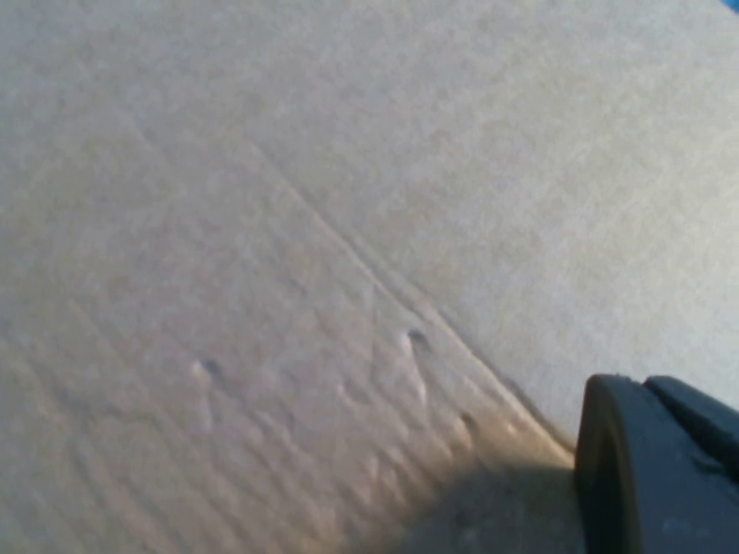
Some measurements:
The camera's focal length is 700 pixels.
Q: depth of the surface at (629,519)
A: 0.074 meters
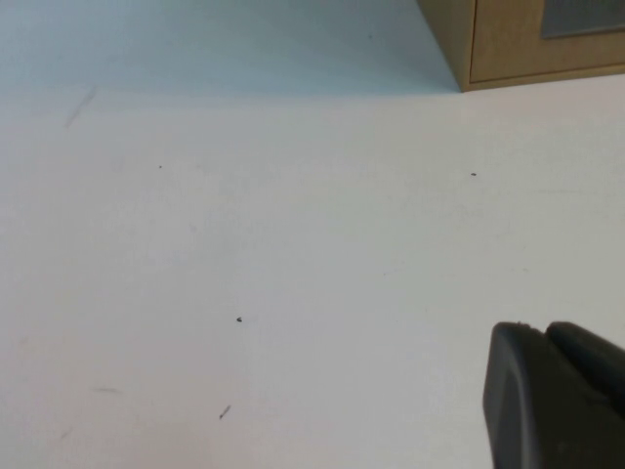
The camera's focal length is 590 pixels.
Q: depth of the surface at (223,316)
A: 0.256 meters
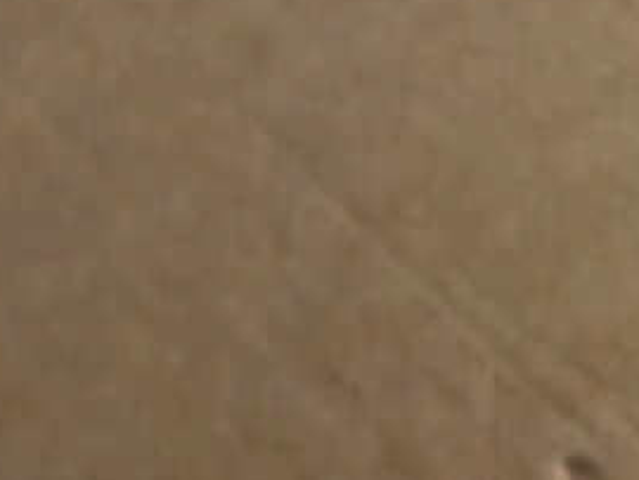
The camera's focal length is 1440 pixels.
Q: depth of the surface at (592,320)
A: 0.129 meters
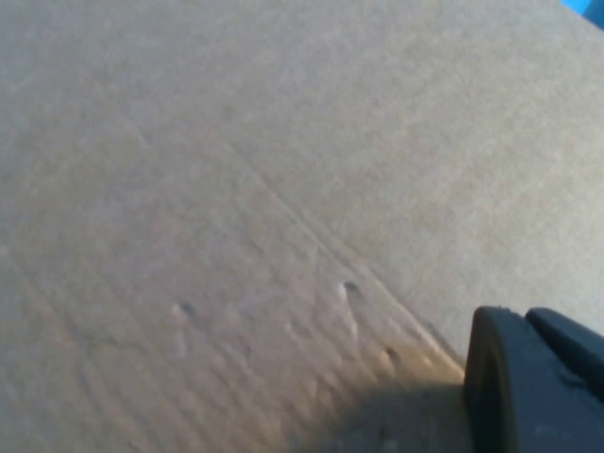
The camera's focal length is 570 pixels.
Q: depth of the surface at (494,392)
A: 0.097 meters
